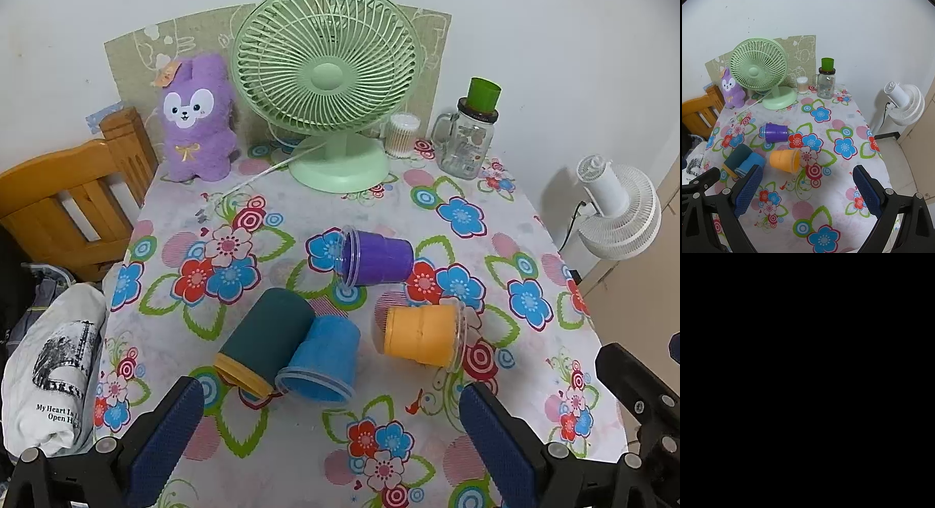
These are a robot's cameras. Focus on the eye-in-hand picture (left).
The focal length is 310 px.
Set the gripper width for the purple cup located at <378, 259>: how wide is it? approximately 60 mm
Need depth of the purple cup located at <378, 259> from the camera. approximately 346 mm
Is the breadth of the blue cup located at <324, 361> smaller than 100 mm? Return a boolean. true
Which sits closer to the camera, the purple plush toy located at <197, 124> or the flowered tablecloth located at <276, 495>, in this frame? the flowered tablecloth
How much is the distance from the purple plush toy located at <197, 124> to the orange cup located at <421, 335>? approximately 447 mm
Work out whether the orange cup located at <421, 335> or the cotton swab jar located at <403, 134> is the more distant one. the cotton swab jar
